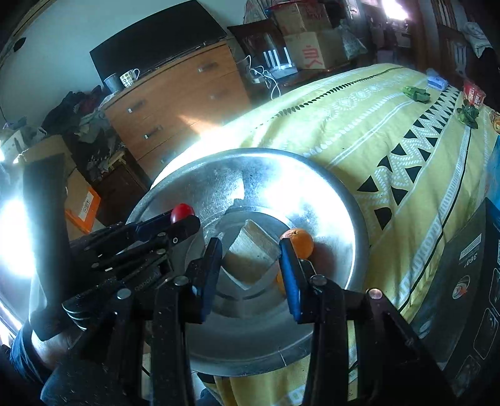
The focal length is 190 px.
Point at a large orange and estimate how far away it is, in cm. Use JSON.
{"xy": [301, 240], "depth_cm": 21.5}
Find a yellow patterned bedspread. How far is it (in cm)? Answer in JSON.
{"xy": [398, 143], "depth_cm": 30.0}
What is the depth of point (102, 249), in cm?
13.0
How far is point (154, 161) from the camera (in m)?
1.010
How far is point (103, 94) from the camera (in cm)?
78.7
